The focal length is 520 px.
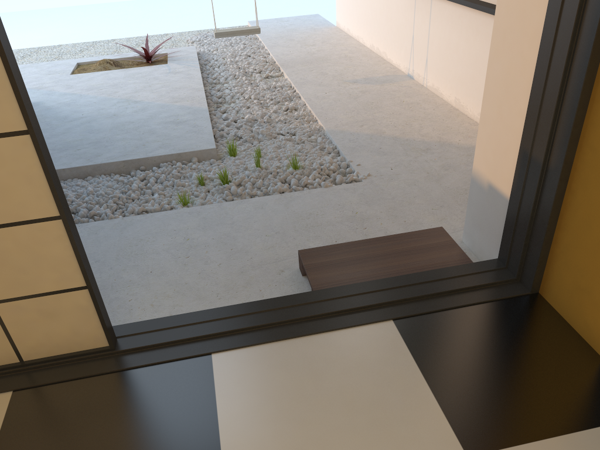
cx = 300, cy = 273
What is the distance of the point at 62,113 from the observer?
4387 mm

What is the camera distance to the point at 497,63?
1.99 metres

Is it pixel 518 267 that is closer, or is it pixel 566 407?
pixel 566 407

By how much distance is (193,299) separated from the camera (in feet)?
7.50

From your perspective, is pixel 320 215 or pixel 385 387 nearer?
pixel 385 387

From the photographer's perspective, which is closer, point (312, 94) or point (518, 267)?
point (518, 267)

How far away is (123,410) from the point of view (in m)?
1.63

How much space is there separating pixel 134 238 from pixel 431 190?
1.68 meters

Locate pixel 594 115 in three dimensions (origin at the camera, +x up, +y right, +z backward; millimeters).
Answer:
(471, 877, -1540)

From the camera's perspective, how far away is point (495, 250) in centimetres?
223

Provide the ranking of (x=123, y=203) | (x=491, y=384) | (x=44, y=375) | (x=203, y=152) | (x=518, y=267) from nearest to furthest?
(x=491, y=384) < (x=44, y=375) < (x=518, y=267) < (x=123, y=203) < (x=203, y=152)

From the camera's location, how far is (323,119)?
4057 mm

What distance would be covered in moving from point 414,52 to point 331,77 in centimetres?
80

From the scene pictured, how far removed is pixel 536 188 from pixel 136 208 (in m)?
2.18

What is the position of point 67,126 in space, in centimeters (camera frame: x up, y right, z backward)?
(117, -184, -411)

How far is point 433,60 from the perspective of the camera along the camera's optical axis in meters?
4.33

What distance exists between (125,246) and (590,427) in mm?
2193

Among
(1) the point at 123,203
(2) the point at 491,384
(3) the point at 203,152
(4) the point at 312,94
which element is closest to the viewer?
(2) the point at 491,384

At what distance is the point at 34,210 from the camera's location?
1499mm

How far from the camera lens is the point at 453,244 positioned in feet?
7.65

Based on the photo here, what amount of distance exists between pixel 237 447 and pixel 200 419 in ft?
0.54

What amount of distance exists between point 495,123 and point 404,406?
1.21m

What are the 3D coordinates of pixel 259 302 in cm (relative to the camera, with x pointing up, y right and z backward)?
(-11, -16, -201)
